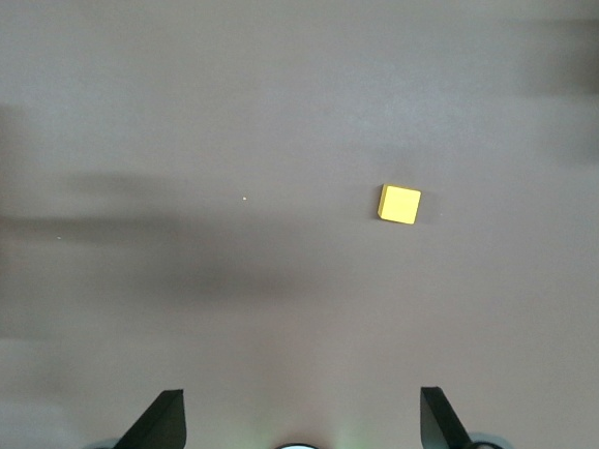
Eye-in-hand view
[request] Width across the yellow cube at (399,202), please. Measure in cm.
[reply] Roughly 5.6 cm.
